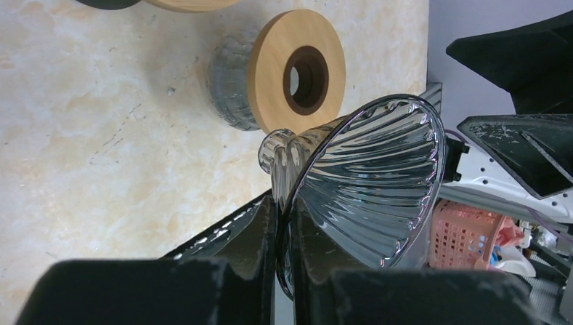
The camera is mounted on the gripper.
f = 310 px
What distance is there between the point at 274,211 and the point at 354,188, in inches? About 3.0 inches, straight-line.
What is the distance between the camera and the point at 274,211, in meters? It's roughly 0.128 meters from the lens.
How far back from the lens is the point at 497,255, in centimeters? It's about 94.3 centimeters away.
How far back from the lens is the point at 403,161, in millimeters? It's about 176 millimeters away.
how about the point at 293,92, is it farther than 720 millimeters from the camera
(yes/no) No.
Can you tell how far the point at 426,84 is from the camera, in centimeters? Close to 78.1 centimeters.
